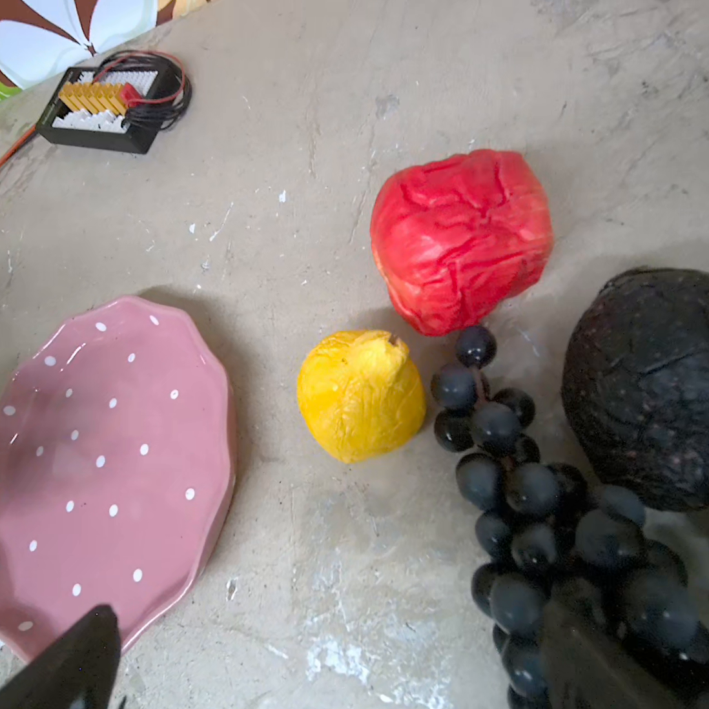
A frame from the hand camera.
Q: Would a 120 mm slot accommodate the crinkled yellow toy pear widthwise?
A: Yes.
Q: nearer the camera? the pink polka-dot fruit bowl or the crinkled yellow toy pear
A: The crinkled yellow toy pear.
